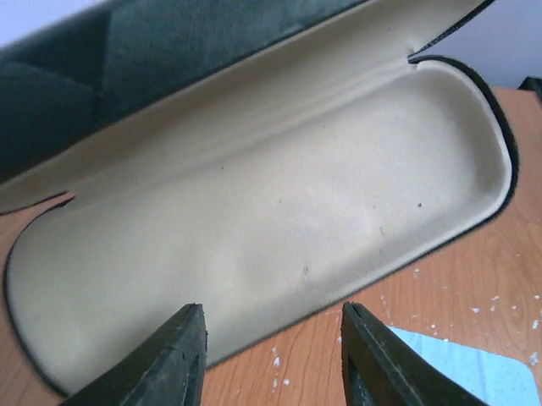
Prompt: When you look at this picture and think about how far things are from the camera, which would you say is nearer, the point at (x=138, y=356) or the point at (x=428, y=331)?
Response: The point at (x=138, y=356).

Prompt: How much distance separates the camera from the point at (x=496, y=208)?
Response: Approx. 11 centimeters.

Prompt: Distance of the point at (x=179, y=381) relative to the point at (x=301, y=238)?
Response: Approx. 5 centimeters.

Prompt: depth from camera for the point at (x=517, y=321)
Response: Approx. 30 centimeters.

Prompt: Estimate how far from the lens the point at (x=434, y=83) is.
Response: Approx. 11 centimeters.

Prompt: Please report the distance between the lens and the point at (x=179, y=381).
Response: Approx. 8 centimeters.

